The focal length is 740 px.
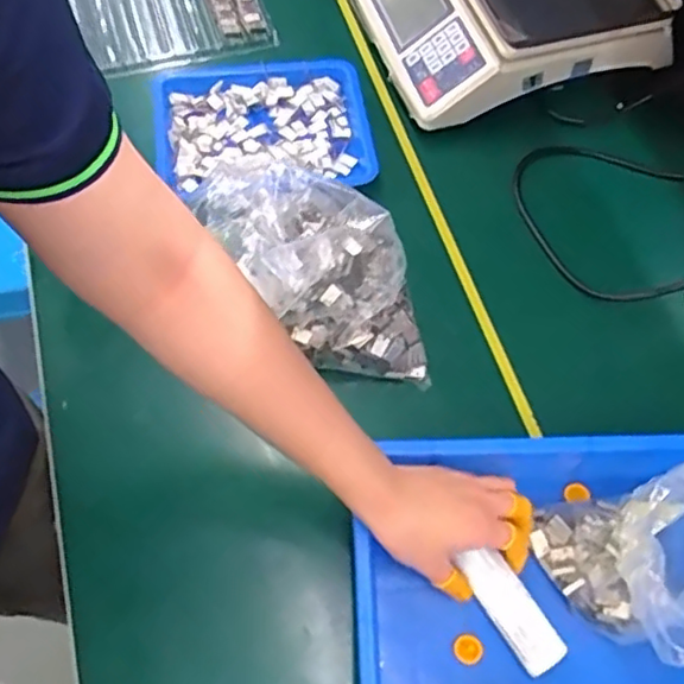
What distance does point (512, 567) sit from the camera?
56.4cm

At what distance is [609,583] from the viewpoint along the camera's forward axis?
559 mm

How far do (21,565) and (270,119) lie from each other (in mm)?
496

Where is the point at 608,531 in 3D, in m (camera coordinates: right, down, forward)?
(0.201, 0.142, 0.568)

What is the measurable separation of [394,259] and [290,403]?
0.210m

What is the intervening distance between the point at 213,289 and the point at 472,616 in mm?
324

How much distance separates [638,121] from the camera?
82.7 cm

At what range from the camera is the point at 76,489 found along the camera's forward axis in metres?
0.612

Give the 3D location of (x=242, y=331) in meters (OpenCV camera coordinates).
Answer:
(-0.060, -0.006, 0.449)

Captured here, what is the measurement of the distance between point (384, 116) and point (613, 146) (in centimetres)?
25.6

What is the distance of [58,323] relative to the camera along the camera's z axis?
653 mm

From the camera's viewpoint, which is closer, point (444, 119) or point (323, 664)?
point (323, 664)

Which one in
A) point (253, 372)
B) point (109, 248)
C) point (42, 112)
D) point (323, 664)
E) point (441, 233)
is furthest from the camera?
point (441, 233)

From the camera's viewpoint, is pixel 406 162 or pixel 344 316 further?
pixel 406 162

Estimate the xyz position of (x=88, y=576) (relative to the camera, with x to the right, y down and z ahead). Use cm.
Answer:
(-19.5, 17.9, 58.4)

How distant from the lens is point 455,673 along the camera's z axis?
555mm

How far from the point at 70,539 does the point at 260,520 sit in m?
0.149

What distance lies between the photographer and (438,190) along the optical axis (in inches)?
29.94

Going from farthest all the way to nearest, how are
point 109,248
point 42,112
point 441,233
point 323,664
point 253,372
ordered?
point 441,233, point 323,664, point 253,372, point 109,248, point 42,112

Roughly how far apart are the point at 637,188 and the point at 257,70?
1.406 feet

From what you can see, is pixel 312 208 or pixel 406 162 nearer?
pixel 312 208

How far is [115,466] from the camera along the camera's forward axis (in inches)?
24.87

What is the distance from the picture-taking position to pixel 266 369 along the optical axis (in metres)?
0.465
